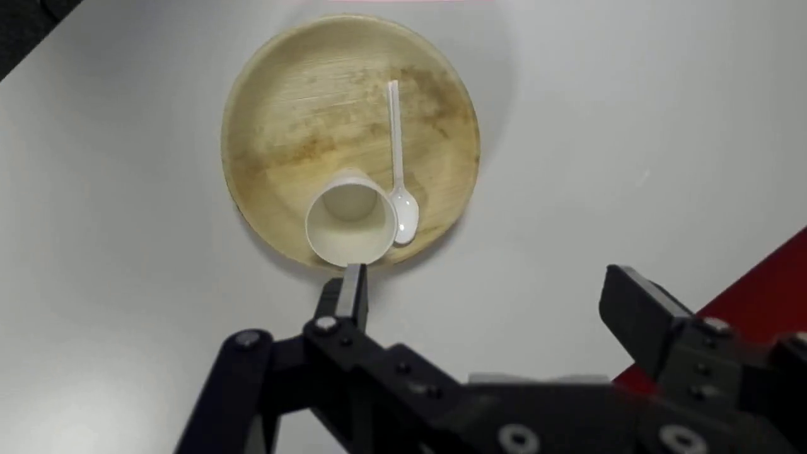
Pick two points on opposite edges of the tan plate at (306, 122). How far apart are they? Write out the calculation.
Real span ≈ 24.8 cm
Opposite edges: (221, 144), (478, 135)
Apparent span = sqrt((478 - 221)^2 + (144 - 135)^2) = 257 px
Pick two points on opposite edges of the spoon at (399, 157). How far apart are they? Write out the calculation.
Real span ≈ 16.7 cm
Opposite edges: (391, 81), (408, 242)
Apparent span = sqrt((408 - 391)^2 + (242 - 81)^2) = 162 px
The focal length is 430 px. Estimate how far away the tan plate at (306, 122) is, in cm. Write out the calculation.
Depth = focal length * real span / apparent span = 430 * 24.8 / 257 = 41.5 cm
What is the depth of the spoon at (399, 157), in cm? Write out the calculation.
Depth = focal length * real span / apparent span = 430 * 16.7 / 162 = 44.3 cm
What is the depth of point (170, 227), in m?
0.468
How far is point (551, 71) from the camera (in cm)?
47.8
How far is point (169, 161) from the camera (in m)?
0.450
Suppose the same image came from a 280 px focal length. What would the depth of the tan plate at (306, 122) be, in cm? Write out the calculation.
Depth = focal length * real span / apparent span = 280 * 24.8 / 257 = 27.0 cm
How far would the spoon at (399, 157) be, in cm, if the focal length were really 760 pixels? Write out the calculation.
Depth = focal length * real span / apparent span = 760 * 16.7 / 162 = 78.3 cm
